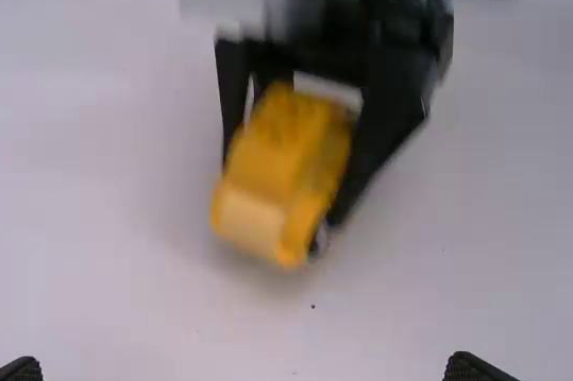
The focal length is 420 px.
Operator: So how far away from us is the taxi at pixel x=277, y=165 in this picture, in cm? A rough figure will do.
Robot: 18
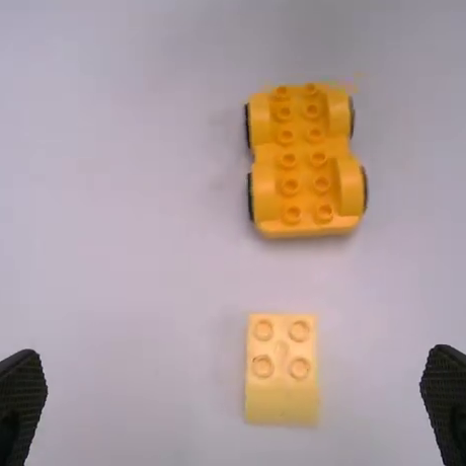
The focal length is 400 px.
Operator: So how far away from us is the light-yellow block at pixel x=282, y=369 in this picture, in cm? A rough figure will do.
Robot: 17
